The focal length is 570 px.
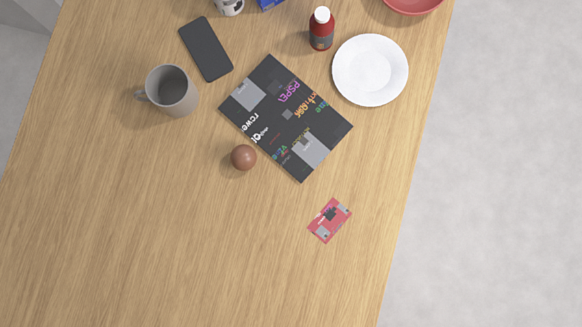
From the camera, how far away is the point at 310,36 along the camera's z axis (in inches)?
47.21

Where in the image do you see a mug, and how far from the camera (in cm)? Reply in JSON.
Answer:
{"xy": [170, 91], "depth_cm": 124.1}

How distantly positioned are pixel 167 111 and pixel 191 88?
0.236 feet

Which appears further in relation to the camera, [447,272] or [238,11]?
[447,272]

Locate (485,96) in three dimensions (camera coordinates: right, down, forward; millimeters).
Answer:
(693, -239, 2030)

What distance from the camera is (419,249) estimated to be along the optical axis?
1.96 meters

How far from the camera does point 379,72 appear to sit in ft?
4.04

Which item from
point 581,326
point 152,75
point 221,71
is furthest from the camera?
point 581,326

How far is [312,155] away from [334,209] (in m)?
0.12

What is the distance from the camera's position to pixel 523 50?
6.730 ft

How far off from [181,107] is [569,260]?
1.47 m

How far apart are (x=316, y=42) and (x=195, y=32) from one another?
0.897 ft

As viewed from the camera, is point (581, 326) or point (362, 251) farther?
point (581, 326)

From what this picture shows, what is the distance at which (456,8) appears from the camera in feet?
6.84

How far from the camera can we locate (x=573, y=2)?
207.2cm

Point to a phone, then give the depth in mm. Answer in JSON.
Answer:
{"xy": [206, 49], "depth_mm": 1249}

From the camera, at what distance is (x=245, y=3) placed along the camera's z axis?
4.170ft

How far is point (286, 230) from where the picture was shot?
1.19 m

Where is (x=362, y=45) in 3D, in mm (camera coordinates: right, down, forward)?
(156, -257, 1235)

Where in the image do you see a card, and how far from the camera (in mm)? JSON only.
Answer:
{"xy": [329, 220], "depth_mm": 1188}

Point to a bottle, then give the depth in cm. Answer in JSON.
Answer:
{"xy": [321, 29], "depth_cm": 113.9}
